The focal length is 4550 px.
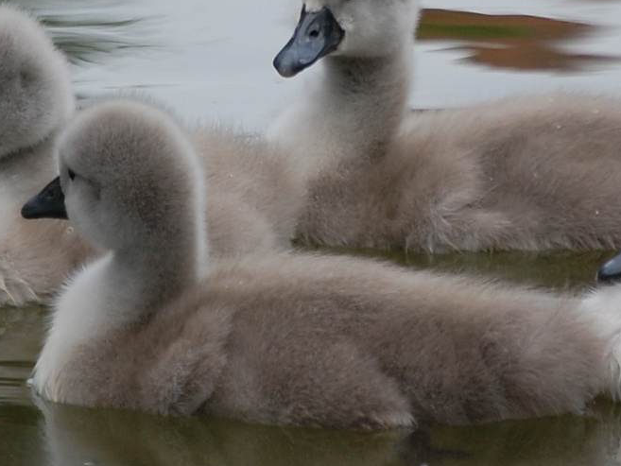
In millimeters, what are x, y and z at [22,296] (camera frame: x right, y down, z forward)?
(-829, 182, 13122)

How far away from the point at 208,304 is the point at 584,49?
6957 mm

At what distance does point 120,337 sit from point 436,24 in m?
7.75

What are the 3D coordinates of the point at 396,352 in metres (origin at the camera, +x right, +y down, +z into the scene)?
(0.21, 0.28, 10.89)

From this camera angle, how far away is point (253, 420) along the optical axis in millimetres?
10977

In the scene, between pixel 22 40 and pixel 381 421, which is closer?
pixel 381 421

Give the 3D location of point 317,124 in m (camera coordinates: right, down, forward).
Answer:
(0.02, -0.36, 15.02)

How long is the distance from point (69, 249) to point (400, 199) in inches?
61.7

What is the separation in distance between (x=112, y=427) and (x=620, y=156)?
3.78 meters

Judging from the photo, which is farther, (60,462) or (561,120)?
(561,120)

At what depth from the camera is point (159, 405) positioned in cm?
1110

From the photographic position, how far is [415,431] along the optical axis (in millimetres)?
10882

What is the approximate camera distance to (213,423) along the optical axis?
11.0 m

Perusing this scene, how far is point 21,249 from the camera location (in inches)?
518

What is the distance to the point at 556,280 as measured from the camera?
13.7 metres

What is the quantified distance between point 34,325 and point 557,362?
225 cm

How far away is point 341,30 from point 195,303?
3764 millimetres

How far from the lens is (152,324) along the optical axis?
11.3m

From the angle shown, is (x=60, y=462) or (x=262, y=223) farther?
(x=262, y=223)

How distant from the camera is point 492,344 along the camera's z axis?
35.8 ft

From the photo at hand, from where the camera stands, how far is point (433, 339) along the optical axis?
10.9 metres
